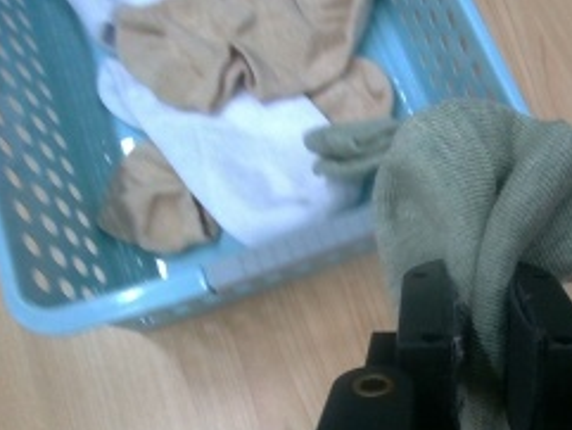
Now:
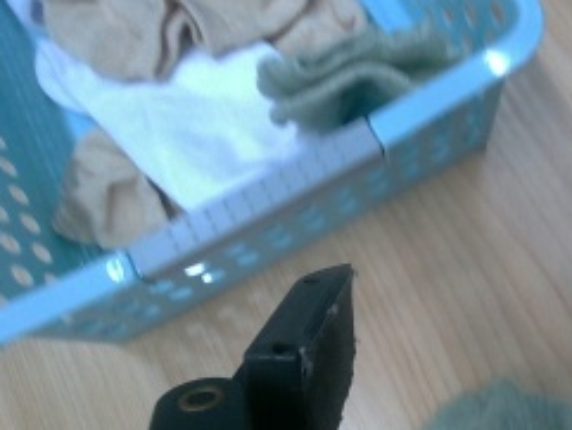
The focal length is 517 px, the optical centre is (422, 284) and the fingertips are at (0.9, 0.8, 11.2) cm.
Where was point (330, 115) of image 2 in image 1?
[366, 178]
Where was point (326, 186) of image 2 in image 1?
[361, 239]
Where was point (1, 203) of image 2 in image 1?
[64, 199]
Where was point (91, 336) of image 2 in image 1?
[131, 325]
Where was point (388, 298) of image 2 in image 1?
[379, 324]
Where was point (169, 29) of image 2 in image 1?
[228, 73]
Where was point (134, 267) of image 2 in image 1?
[207, 280]
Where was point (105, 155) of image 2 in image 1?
[152, 168]
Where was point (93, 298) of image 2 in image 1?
[169, 300]
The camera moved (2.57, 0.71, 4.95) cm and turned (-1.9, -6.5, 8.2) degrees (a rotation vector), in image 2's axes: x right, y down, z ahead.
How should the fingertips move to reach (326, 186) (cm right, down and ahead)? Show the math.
Match in image 1: (361, 239)
Lens distortion: small
With the camera's turn undone = (361, 239) rotated by (1.9, 6.5, -8.2) degrees = (413, 227)
Shift in x = 413 − 326 = 87 px
Pixels from centre = 413 − 422 = -9 px
Depth = (focal length × move right − pixels from centre × move ahead) ÷ shift = (517 × 2.57 − (-9) × 4.95) ÷ 87 = (1328.69 − (-44.55)) ÷ 87 = 1373.24 ÷ 87 = 15.8 cm
Right of the camera = (x − centre x) × depth ÷ focal length = (326 − 422) × 15.8 ÷ 517 = -2.9 cm
Down from the camera = (y − centre y) × depth ÷ focal length = (186 − 284) × 15.8 ÷ 517 = -3.0 cm
From the fingertips = (right, down, depth) − fingertips = (-2.9, -3.0, 15.8) − (0.9, 0.8, 11.2) = (-3.8, -3.8, 4.6) cm
Between the fingers? no
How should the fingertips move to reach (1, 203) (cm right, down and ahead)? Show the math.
Match in image 1: (64, 199)
Lens distortion: small
With the camera's turn undone = (64, 199) rotated by (1.9, 6.5, -8.2) degrees = (135, 232)
Shift in x = 135 − 1 = 134 px
Pixels from centre = 135 − 422 = -287 px
Depth = (focal length × move right − pixels from centre × move ahead) ÷ shift = (517 × 2.57 − (-287) × 4.95) ÷ 134 = (1328.69 − (-1420.65)) ÷ 134 = 2749.34 ÷ 134 = 20.5 cm
Right of the camera ≈ -16.9 cm
Down from the camera ≈ -3.2 cm
From the fingertips = (right, down, depth) − fingertips = (-16.9, -3.2, 20.5) − (0.9, 0.8, 11.2) = (-17.8, -4.0, 9.3) cm
Between the fingers? no
